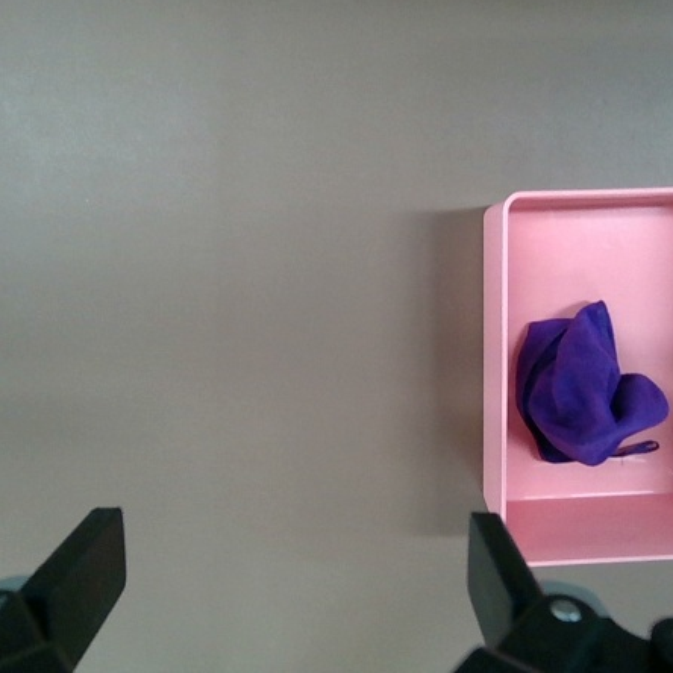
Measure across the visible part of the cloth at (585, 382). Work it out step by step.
Real size ≈ 13.0 cm
Endpoints: (565, 319), (609, 456)
Size in pixels = sqrt((609 - 565)^2 + (456 - 319)^2) = 144 px
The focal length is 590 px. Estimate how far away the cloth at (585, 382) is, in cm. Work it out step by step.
Distance = focal length * real size / size in pixels = 590 * 13.0 / 144 = 53.3 cm
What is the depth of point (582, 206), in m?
0.553
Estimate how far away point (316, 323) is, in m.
0.573
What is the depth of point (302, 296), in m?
0.568
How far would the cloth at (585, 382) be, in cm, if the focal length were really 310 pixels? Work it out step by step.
Distance = focal length * real size / size in pixels = 310 * 13.0 / 144 = 28.0 cm
